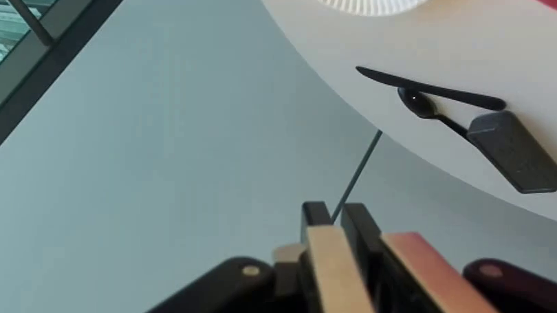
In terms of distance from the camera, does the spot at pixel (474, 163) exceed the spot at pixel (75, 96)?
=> no
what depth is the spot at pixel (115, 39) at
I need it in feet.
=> approximately 4.3 feet
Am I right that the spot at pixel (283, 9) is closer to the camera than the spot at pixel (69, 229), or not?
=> yes
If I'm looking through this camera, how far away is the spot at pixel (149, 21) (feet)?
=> approximately 4.4 feet
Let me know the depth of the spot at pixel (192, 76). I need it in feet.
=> approximately 4.0 feet
